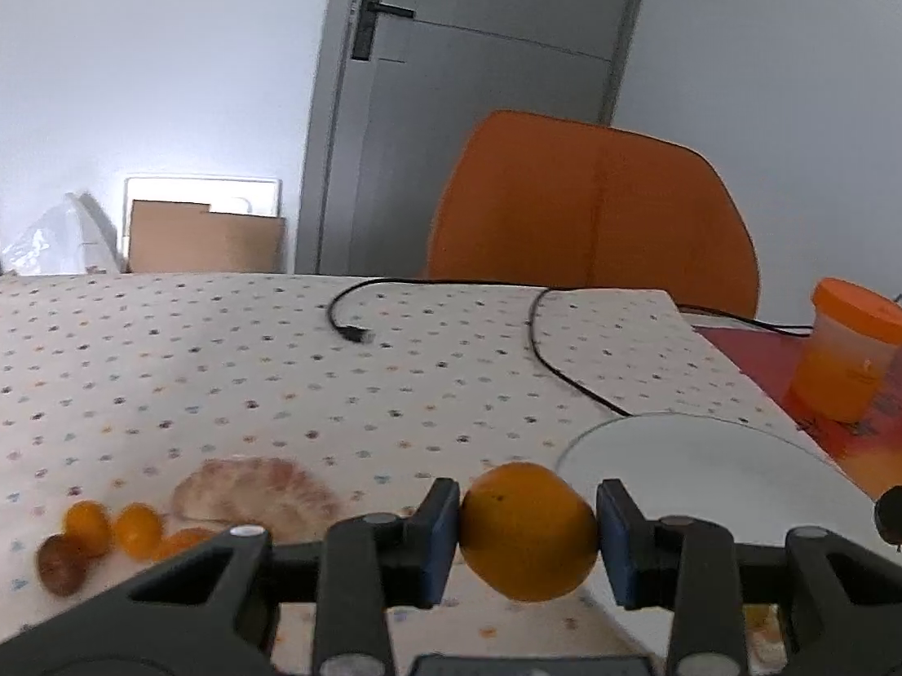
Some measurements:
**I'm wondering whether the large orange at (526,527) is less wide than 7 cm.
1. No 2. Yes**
2. Yes

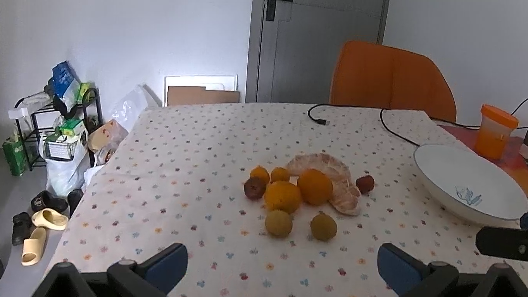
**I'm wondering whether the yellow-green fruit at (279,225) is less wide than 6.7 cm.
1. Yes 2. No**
1. Yes

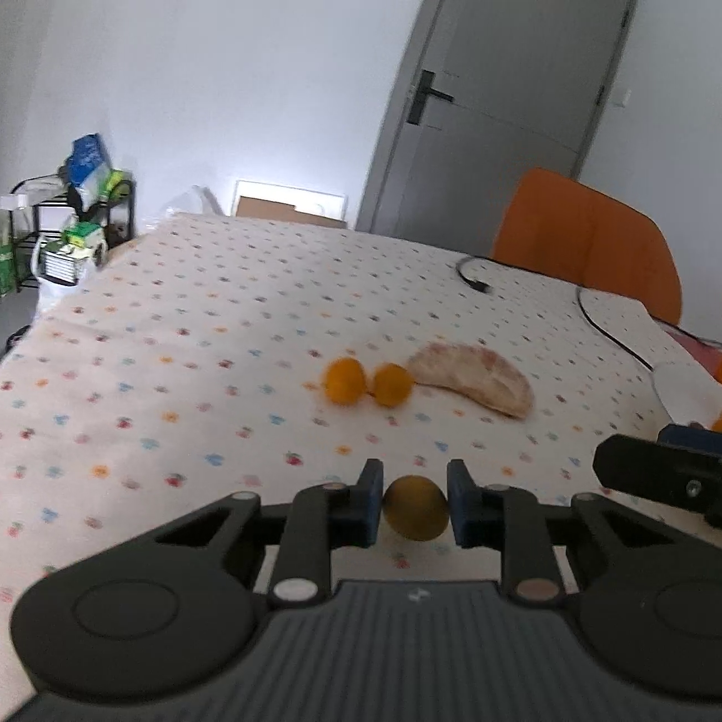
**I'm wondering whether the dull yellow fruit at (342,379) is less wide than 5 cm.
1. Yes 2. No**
1. Yes

